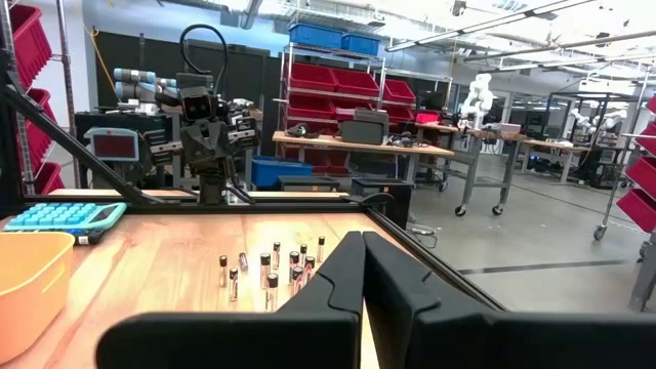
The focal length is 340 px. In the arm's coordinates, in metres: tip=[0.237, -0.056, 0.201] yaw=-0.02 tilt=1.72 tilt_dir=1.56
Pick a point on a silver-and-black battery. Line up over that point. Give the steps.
Silver-and-black battery: pixel (233, 271)
Where the gripper would land: below the picture
Offset right in the picture: about -0.116 m
Offset up in the picture: about 0.270 m
Picture right, in the arm's axes = (cos(yaw), sin(yaw)) = (cos(-0.02), sin(-0.02)) = (1.000, -0.020)
Picture up, in the arm's axes = (-sin(yaw), cos(yaw)) = (0.020, 1.000)
Move = offset right * picture right + offset up * picture up = -0.116 * (1.000, -0.020) + 0.270 * (0.020, 1.000) = (-0.111, 0.272) m
New position = tip + move = (0.237, -0.056) + (-0.111, 0.272) = (0.126, 0.216) m
Length of the move = sqrt((-0.111)^2 + 0.272^2) = 0.294 m
Already lined up (within 0.02 m)? 0.294 >= 0.02, so no
